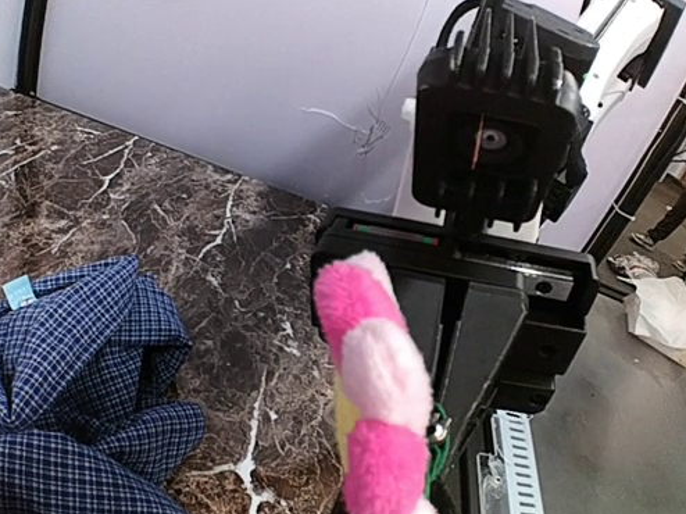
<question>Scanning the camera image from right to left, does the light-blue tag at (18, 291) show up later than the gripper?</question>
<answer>yes</answer>
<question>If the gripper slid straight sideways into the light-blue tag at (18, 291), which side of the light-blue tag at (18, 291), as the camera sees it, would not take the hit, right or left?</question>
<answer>left</answer>
